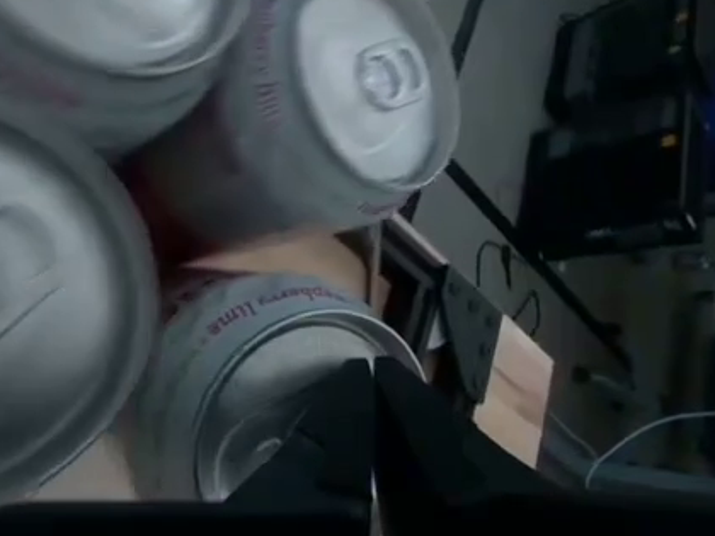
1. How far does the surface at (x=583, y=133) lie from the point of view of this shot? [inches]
88.5 inches.
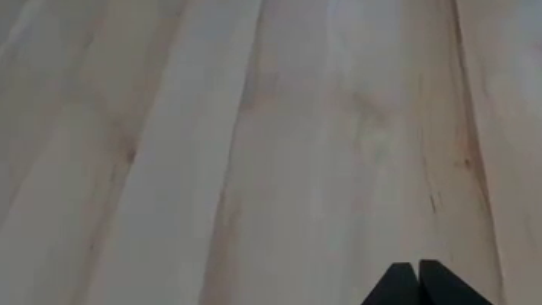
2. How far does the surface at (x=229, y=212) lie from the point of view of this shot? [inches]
9.6 inches.
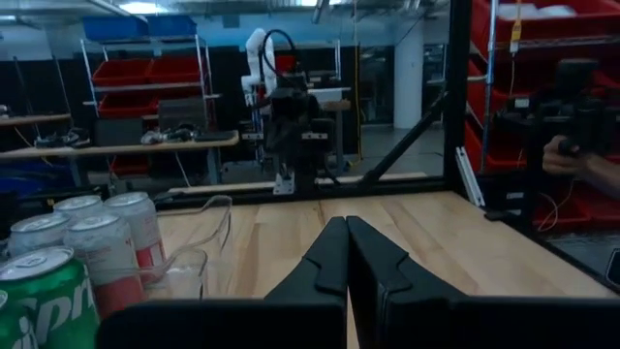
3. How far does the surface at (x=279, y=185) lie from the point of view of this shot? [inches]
32.2 inches.
